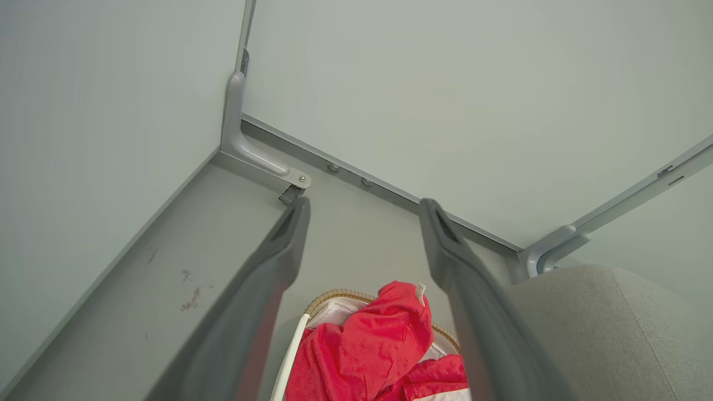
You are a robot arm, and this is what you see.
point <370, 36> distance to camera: 511 millimeters
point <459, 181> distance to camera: 717 millimeters
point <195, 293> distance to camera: 464 millimeters
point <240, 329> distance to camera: 61 millimeters
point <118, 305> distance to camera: 407 millimeters
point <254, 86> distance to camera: 615 millimeters
